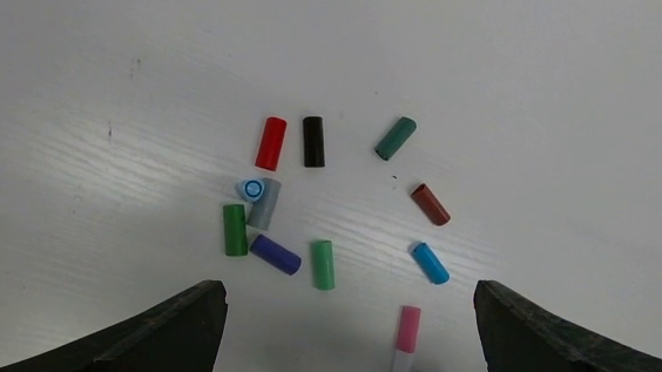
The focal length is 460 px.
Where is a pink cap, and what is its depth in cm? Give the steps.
Pixel: (412, 313)
Endpoints: (405, 352), (412, 307)
Span in pixels = sqrt((412 - 405)^2 + (352 - 307)^2) = 46 px
True span: about 3.1 cm
Distance from the camera = focal length * true span / span in pixels = 460 * 3.1 / 46 = 31.0 cm
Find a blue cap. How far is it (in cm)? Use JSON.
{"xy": [250, 190], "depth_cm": 24.8}
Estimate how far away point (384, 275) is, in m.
0.31
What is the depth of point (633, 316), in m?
0.40
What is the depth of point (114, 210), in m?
0.25
